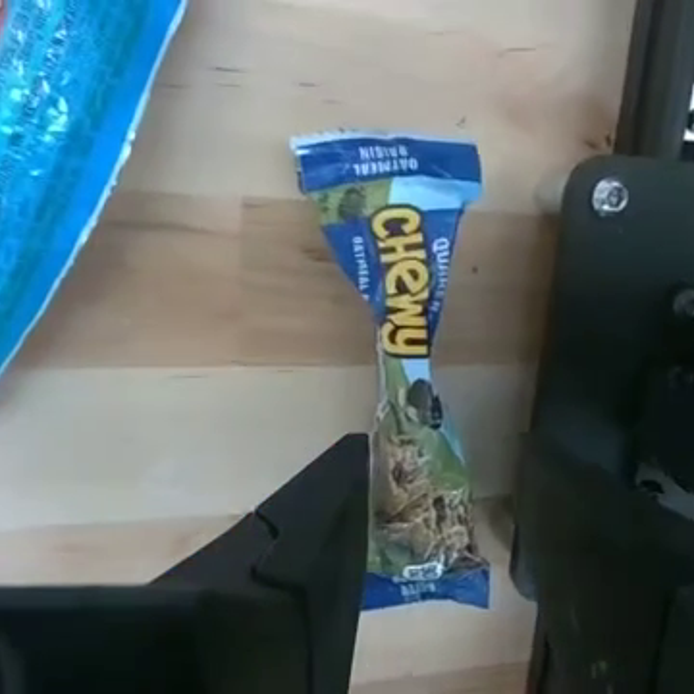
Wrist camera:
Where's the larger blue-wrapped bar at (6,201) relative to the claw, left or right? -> That's left.
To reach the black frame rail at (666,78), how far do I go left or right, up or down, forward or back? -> The fingertips need to go 6.3 centimetres right, 6.5 centimetres up and 8.1 centimetres forward.
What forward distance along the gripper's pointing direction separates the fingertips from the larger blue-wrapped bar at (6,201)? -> 3.0 centimetres forward.
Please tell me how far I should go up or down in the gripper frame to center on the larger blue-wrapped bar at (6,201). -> For the arm to point straight at the larger blue-wrapped bar at (6,201), its up/down shift in the gripper frame is 4.0 centimetres up.
